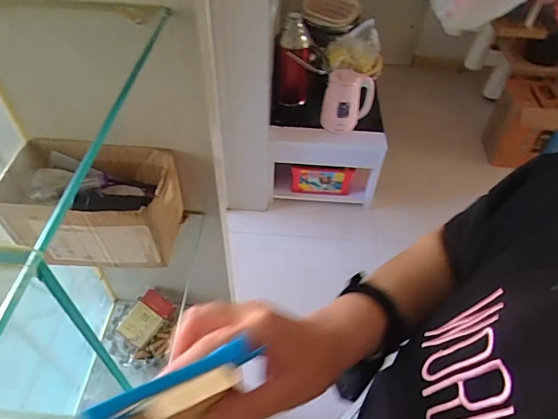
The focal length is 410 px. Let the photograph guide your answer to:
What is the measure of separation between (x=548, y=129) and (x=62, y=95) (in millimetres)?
2059

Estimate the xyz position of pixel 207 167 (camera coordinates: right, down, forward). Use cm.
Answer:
(-9.0, -5.3, 51.5)

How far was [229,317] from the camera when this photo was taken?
0.304 meters

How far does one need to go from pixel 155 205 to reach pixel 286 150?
1192 mm

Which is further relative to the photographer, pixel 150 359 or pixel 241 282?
pixel 241 282

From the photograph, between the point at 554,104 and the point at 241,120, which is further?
the point at 554,104

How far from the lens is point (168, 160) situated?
477 millimetres

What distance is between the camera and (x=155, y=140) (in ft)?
1.601

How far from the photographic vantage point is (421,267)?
0.424 meters

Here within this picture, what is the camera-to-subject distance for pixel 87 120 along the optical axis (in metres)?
0.477

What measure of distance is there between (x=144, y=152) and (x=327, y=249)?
53.08 inches

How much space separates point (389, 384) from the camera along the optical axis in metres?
0.355

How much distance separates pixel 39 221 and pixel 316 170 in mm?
1308

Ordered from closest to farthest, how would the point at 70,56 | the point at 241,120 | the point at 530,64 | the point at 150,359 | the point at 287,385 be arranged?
the point at 287,385 → the point at 70,56 → the point at 150,359 → the point at 241,120 → the point at 530,64

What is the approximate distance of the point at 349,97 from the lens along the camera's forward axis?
149.8cm

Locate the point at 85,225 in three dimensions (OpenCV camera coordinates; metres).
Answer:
(-0.207, 0.017, 0.438)

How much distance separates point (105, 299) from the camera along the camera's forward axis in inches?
28.40

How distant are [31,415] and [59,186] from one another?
24.1 cm

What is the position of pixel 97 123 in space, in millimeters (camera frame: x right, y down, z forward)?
(-213, -101, 483)

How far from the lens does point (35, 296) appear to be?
1.888 feet

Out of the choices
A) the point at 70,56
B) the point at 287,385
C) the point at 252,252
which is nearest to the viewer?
the point at 287,385

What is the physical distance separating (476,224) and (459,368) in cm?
14.4

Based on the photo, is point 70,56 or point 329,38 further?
point 329,38
